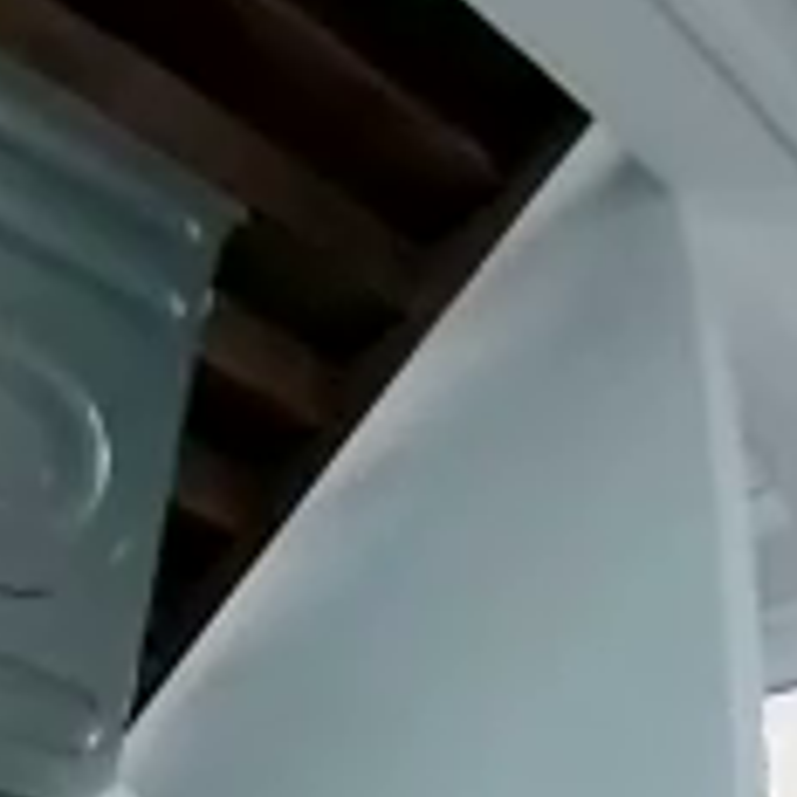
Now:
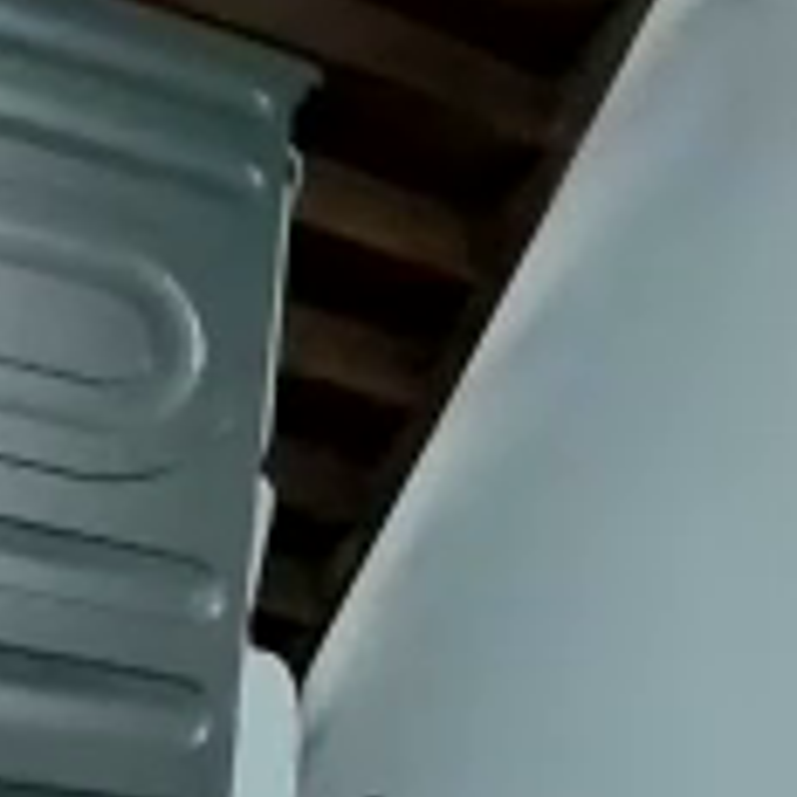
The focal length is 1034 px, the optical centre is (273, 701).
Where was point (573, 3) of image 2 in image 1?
[459, 180]
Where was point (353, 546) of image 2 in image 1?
[156, 661]
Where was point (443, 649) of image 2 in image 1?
[232, 783]
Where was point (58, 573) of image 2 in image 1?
out of view
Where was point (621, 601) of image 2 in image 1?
[423, 754]
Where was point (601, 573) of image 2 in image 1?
[405, 724]
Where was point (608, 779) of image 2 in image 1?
out of view
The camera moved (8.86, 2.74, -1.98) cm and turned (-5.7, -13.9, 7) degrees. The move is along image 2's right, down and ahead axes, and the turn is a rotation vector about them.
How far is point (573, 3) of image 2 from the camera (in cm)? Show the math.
Match in image 1: (459, 180)
Lens distortion: too large to triangulate
Depth ≈ 150.5 cm
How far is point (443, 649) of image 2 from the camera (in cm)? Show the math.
Match in image 1: (232, 783)
Lens distortion: small
With the camera's turn undone = (232, 783) rotated by (5.7, 13.9, -7) degrees = (489, 669)
Disparity in x = 489 - 443 = 46 px
Pixels from centre = 489 - 273 = 216 px
Depth = (focal length × move right - pixels from centre × move ahead) / disparity = (1034 × 8.86 - 216 × (-1.98)) / 46 = (9161.24 - (-427.68)) / 46 = 9588.92 / 46 = 208.5 cm
